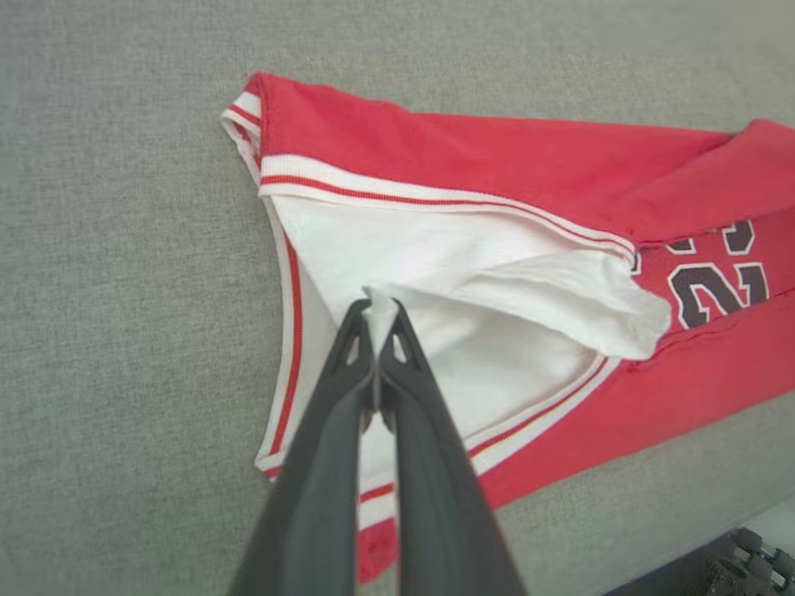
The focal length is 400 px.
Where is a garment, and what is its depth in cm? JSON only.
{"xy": [609, 257], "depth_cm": 18.9}
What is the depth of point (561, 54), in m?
0.247
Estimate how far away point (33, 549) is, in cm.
13.8
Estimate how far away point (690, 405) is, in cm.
20.5
